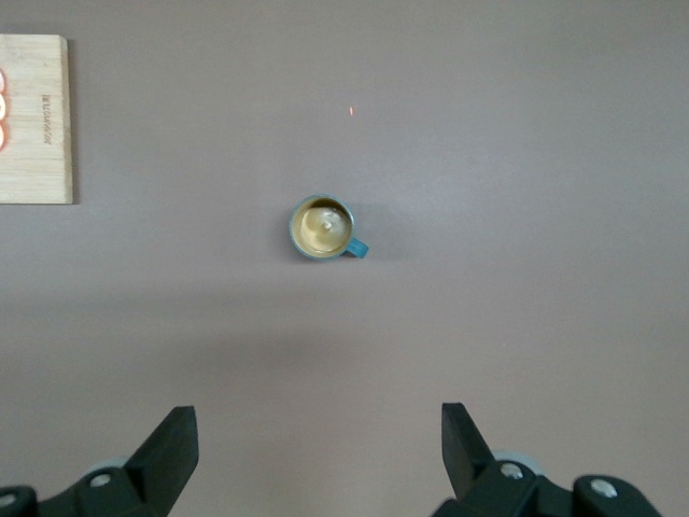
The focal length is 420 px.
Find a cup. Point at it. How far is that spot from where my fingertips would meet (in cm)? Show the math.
Where the fingertips would meet: at (319, 411), depth ≈ 16.4 cm
Cup: at (321, 221), depth ≈ 61.5 cm
Forward = object depth − fingertip depth = 61.5 − 16.4 = 45.1 cm
Right of the fingertips ≈ -2.7 cm
Down from the fingertips ≈ -11.7 cm
Distance = √(forward² + right² + down²) = √(45.1² + (-2.7)² + (-11.7)²) = 46.7 cm
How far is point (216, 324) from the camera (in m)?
0.632
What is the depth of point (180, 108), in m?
0.609
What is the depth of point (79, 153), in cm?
61.5
